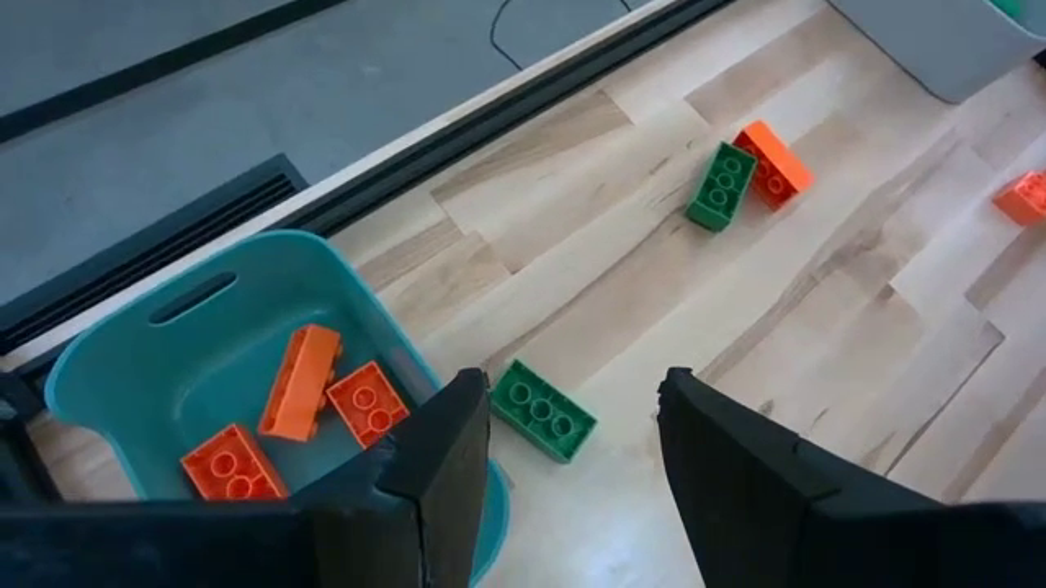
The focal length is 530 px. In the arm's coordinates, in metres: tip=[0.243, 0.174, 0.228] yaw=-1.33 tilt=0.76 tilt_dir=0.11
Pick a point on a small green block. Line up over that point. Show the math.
Small green block: at (531, 405)
Spot straight below the gripper: (499, 477)
Gap right in the picture ≈ 0.017 m
Gap up in the picture ≈ 0.039 m
Picture right, in the arm's axes = (cos(yaw), sin(yaw)) = (cos(-1.33), sin(-1.33)) = (0.238, -0.971)
Picture up, in the arm's axes = (-sin(yaw), cos(yaw)) = (0.971, 0.238)
Move = gap right × picture right + gap up × picture up = 0.017 × (0.238, -0.971) + 0.039 × (0.971, 0.238) = (0.042, -0.007) m
Goal = tip + move = (0.243, 0.174) + (0.042, -0.007) = (0.285, 0.167) m
Length of the move = √(0.042² + (-0.007)²) = 0.043 m
Lined up before the move (within 0.02 m)? 0.043 ≥ 0.02, so no
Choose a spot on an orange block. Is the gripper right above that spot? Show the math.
Orange block: at (365, 399)
Spot straight below the gripper: (499, 477)
Gap right in the picture ≈ -0.080 m
Gap up in the picture ≈ 0.041 m
Picture right, in the arm's axes = (cos(yaw), sin(yaw)) = (cos(-1.33), sin(-1.33)) = (0.238, -0.971)
Picture up, in the arm's axes = (-sin(yaw), cos(yaw)) = (0.971, 0.238)
Move = gap right × picture right + gap up × picture up = -0.080 × (0.238, -0.971) + 0.041 × (0.971, 0.238) = (0.021, 0.087) m
Goal = tip + move = (0.243, 0.174) + (0.021, 0.087) = (0.264, 0.261) m
Length of the move = √(0.021² + 0.087²) = 0.089 m
Lined up (within 0.02 m)? 0.089 ≥ 0.02, so no
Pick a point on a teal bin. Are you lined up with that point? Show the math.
Teal bin: at (165, 374)
Spot straight below the gripper: (499, 477)
Gap right in the picture ≈ -0.193 m
Gap up in the picture ≈ 0.052 m
Picture right, in the arm's axes = (cos(yaw), sin(yaw)) = (cos(-1.33), sin(-1.33)) = (0.238, -0.971)
Picture up, in the arm's axes = (-sin(yaw), cos(yaw)) = (0.971, 0.238)
Move = gap right × picture right + gap up × picture up = -0.193 × (0.238, -0.971) + 0.052 × (0.971, 0.238) = (0.005, 0.200) m
Goal = tip + move = (0.243, 0.174) + (0.005, 0.200) = (0.248, 0.374) m
Length of the move = √(0.005² + 0.200²) = 0.200 m
Lined up (within 0.02 m)? 0.200 ≥ 0.02, so no
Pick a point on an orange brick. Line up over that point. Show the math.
Orange brick: at (782, 178)
Spot straight below the gripper: (499, 477)
Gap right in the picture ≈ 0.206 m
Gap up in the picture ≈ 0.212 m
Picture right, in the arm's axes = (cos(yaw), sin(yaw)) = (cos(-1.33), sin(-1.33)) = (0.238, -0.971)
Picture up, in the arm's axes = (-sin(yaw), cos(yaw)) = (0.971, 0.238)
Move = gap right × picture right + gap up × picture up = 0.206 × (0.238, -0.971) + 0.212 × (0.971, 0.238) = (0.255, -0.150) m
Goal = tip + move = (0.243, 0.174) + (0.255, -0.150) = (0.498, 0.024) m
Length of the move = √(0.255² + (-0.150)²) = 0.296 m
Lined up before the move (within 0.02 m)? 0.296 ≥ 0.02, so no
